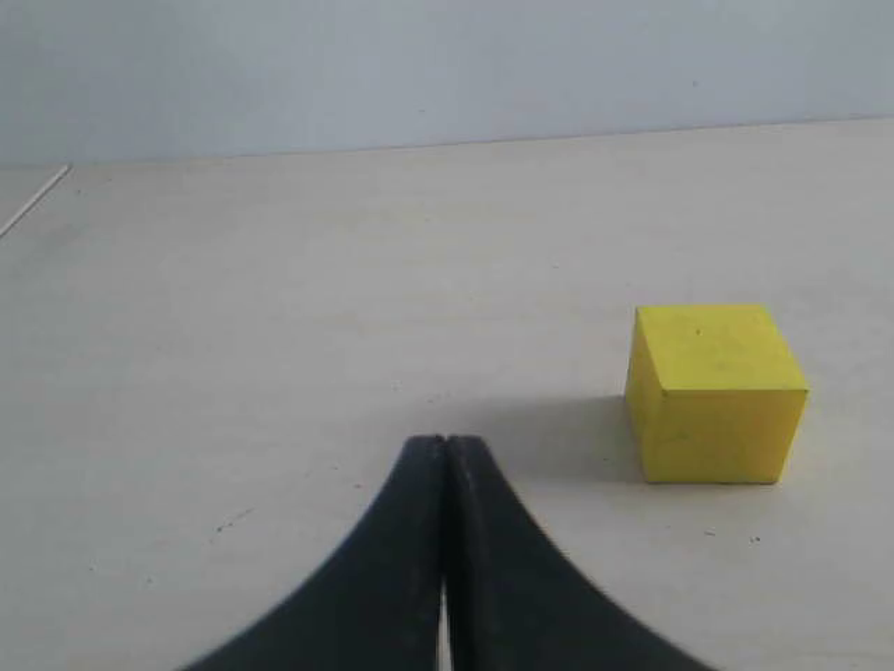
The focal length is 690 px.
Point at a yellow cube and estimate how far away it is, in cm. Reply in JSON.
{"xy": [715, 394], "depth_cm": 28.6}
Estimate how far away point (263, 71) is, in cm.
62.9
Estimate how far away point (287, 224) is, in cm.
55.8
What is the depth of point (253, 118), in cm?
65.6
